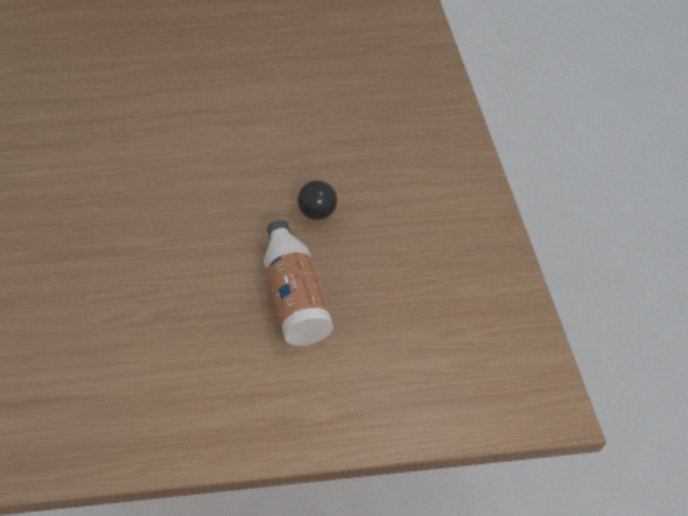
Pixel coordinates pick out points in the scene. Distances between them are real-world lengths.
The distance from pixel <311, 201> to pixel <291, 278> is 14.5cm.
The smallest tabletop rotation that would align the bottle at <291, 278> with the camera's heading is 21 deg.
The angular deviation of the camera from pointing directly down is 37 deg.
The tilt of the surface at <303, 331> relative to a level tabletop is 90 deg.
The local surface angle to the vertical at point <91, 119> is 90 deg.
